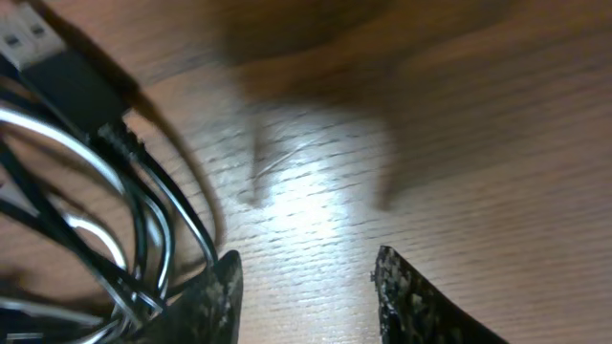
How far away does the point at (254, 137) sit from the point where this was shot?
A. 10.0 centimetres B. 6.2 centimetres
A. 10.0 centimetres

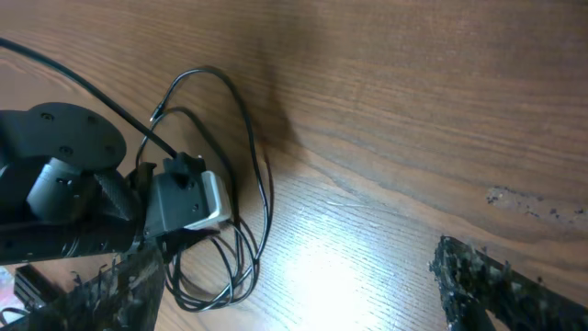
How far away does the point at (539, 313) sit from the point where this was shot?
A. 5.9 centimetres B. 3.0 centimetres
A. 5.9 centimetres

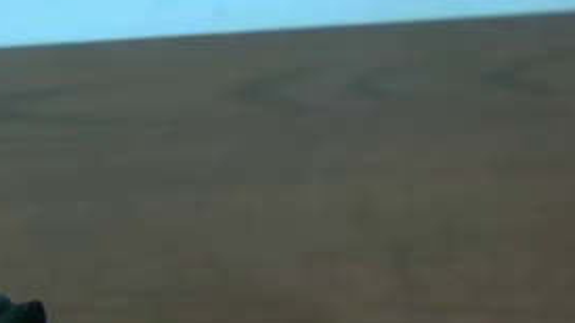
How far away does the point at (38, 32) sit from the point where this was shot?
A. 156.9 centimetres B. 61.5 centimetres C. 98.2 centimetres
B. 61.5 centimetres

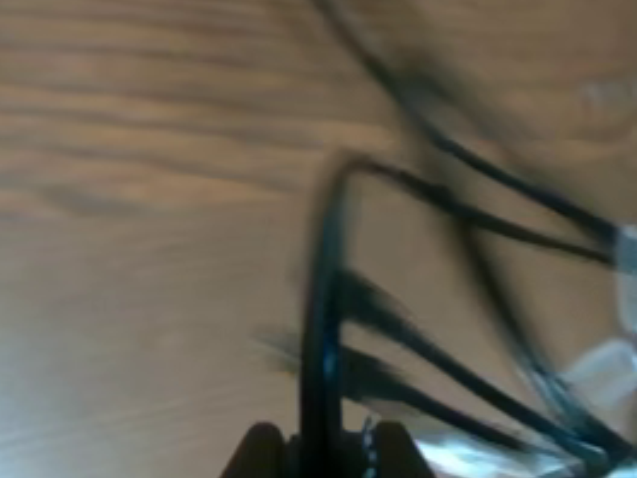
How far away does the point at (507, 290) sit from the point where this was shot?
A. 21.2 centimetres B. 43.4 centimetres
B. 43.4 centimetres

